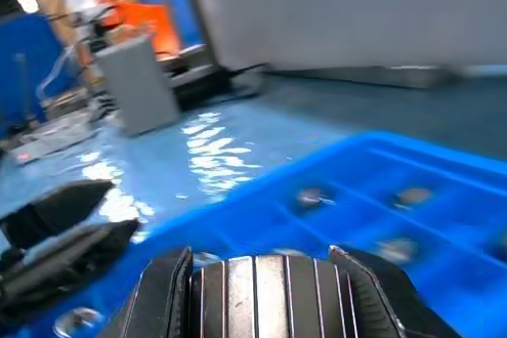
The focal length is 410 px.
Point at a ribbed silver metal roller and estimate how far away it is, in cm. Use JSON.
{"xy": [275, 330], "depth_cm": 7.3}
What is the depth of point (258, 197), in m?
0.34
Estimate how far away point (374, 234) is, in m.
0.28
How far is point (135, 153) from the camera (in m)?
0.73
